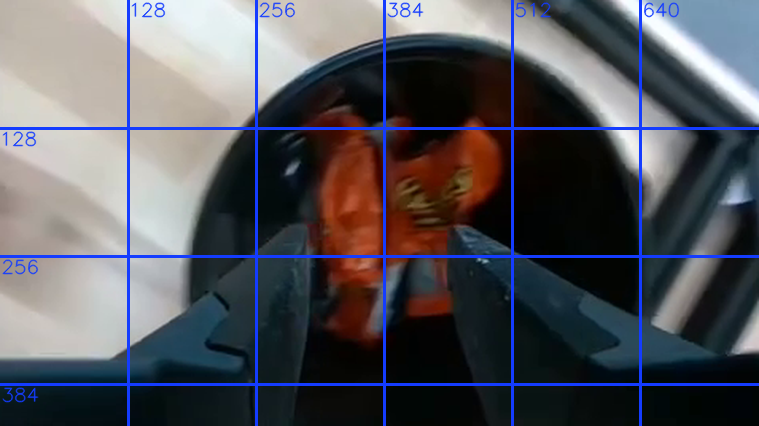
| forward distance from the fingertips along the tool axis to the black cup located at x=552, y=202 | 9 cm |
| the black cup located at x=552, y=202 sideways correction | 7 cm right |
